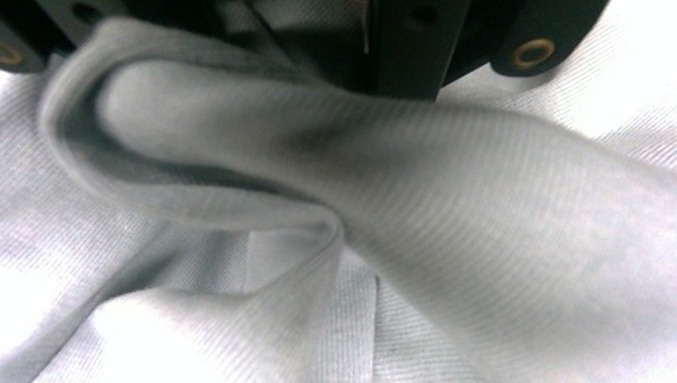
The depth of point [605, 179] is 7.1 cm.
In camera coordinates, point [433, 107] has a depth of 7.6 cm.
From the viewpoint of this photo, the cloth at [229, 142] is 6.9 cm away.
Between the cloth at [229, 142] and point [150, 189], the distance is 1.8 cm.
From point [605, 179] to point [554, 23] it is 3.5 cm.
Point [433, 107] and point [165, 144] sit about 5.6 cm from each other.
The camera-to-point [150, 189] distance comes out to 6.7 cm.
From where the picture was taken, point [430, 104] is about 7.6 cm away.
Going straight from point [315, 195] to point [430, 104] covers 3.2 cm.
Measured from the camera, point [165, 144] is 6.7 cm away.
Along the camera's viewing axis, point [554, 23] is 5.6 cm out.
